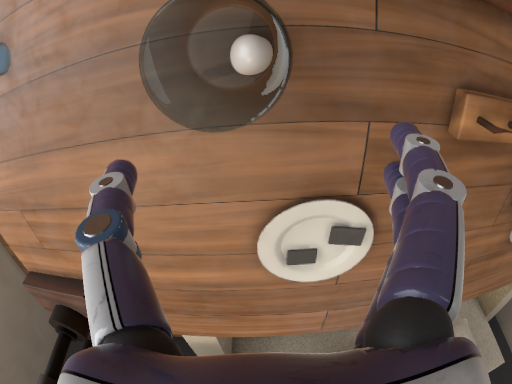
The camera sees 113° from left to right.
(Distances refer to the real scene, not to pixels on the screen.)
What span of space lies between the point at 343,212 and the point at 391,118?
13.2cm

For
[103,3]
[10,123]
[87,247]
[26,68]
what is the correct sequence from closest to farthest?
[87,247], [103,3], [26,68], [10,123]

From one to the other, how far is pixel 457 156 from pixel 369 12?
0.226 metres

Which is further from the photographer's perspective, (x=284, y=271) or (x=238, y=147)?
(x=284, y=271)

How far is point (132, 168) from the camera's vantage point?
0.413 feet

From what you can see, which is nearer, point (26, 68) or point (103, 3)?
point (103, 3)

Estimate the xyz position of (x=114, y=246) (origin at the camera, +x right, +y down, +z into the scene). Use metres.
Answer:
(-0.044, 0.017, 0.071)

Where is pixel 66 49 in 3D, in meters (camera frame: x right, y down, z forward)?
(-0.210, -0.158, 0.204)

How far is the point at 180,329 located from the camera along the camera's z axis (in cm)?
55.3

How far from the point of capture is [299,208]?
1.035 feet

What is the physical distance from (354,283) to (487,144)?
32.9 centimetres

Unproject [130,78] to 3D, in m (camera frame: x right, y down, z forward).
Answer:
(-0.131, -0.118, 0.232)

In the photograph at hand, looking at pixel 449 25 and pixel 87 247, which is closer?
pixel 87 247

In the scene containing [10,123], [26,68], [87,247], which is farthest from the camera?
[10,123]

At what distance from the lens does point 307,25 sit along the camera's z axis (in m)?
0.205

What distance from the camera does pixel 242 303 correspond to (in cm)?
46.8

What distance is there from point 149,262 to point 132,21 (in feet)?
1.162

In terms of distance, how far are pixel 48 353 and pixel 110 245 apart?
339.8 cm

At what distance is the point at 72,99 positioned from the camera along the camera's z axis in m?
0.239

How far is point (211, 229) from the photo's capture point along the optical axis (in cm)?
35.3

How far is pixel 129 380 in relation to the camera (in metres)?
0.029

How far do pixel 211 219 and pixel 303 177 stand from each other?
0.436ft

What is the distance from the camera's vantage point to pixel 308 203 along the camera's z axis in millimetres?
311
